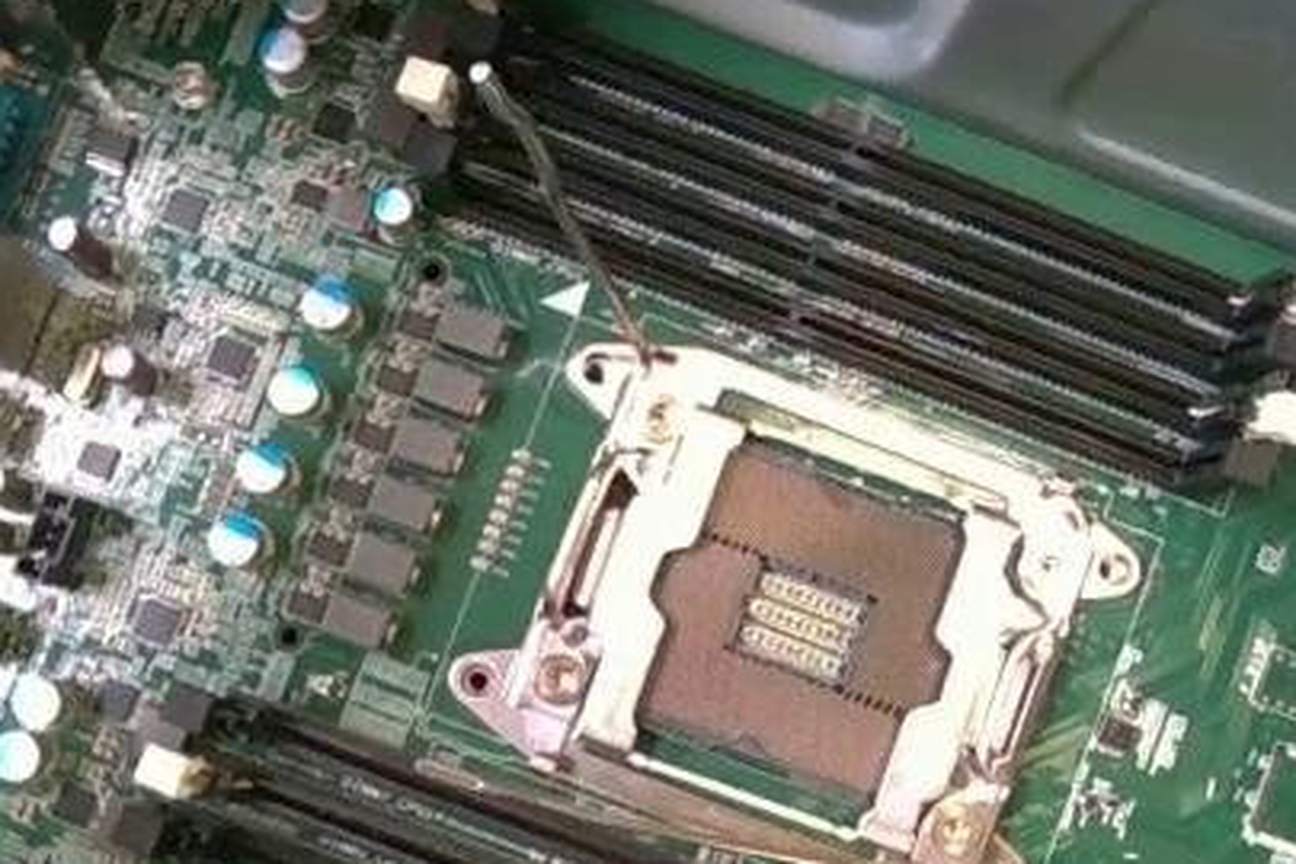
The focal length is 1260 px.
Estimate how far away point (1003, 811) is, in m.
0.21
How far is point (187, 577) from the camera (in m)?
0.21
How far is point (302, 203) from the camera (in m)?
0.21
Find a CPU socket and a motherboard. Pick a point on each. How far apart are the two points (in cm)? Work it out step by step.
CPU socket: pixel (817, 596), depth ≈ 21.3 cm
Motherboard: pixel (596, 536), depth ≈ 21.1 cm
Difference across the image ≈ 3.9 cm
Depth difference = 21.3 − 21.1 = 0.2 cm
Straight-line distance = √(difference across the image² + depth difference²) = √(3.9² + 0.2²) = 3.9 cm
